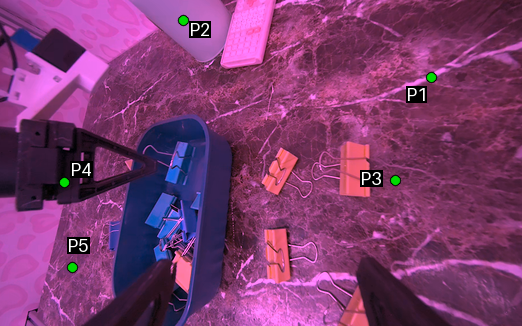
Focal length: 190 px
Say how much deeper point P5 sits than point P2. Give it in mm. Depth difference is 180 mm.
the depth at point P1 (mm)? The camera is 189 mm from point P1.
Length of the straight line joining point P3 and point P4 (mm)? Close to 310 mm.
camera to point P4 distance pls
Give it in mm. About 175 mm from the camera.
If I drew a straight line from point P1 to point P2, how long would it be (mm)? 336 mm
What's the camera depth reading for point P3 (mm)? I'd estimate 188 mm.
